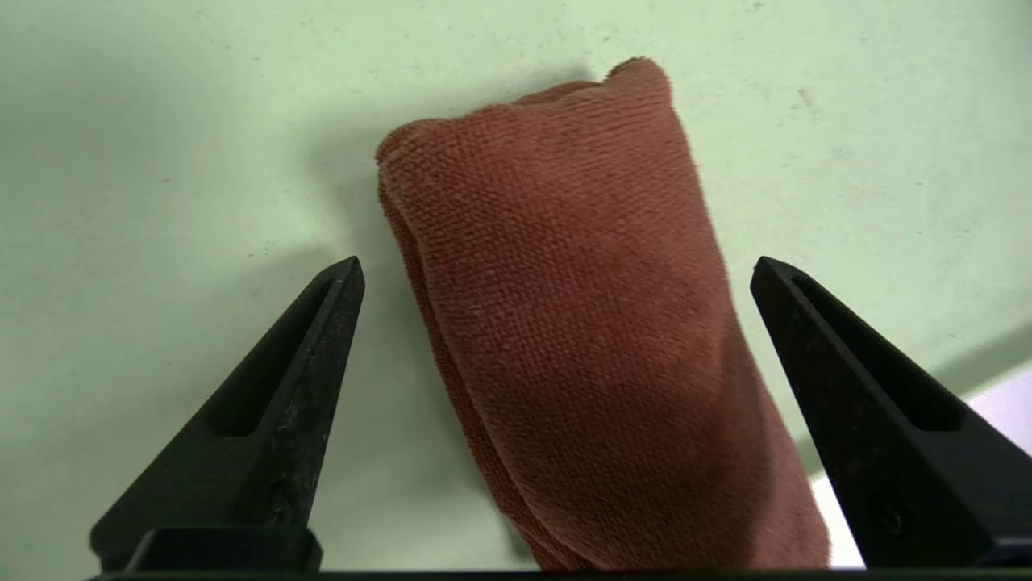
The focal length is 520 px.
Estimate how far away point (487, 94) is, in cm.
14.6
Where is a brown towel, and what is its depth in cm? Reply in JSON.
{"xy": [543, 192], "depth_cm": 8.5}
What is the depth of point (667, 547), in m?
0.10
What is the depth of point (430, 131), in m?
0.09
